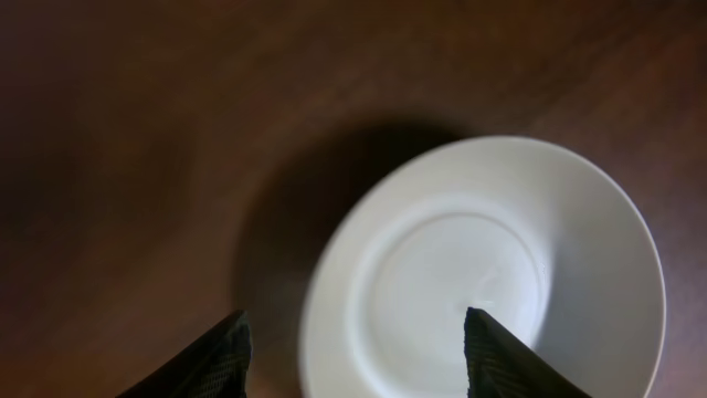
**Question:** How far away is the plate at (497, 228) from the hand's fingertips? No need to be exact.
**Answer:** 16 centimetres.

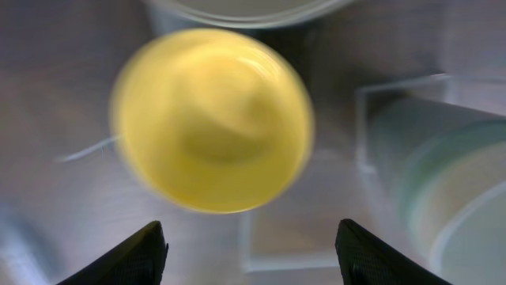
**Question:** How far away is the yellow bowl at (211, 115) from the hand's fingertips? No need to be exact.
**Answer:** 11 centimetres.

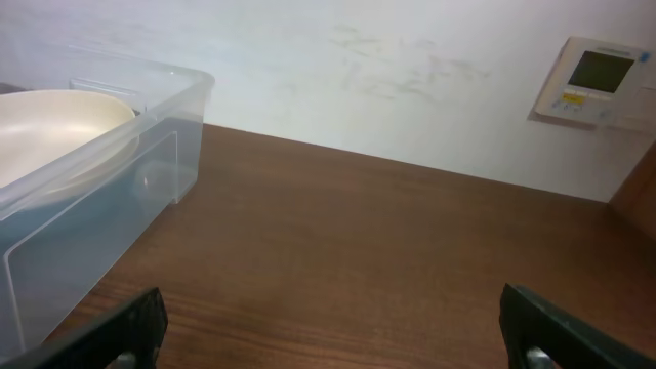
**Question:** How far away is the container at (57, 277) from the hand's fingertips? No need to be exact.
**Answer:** 23 centimetres.

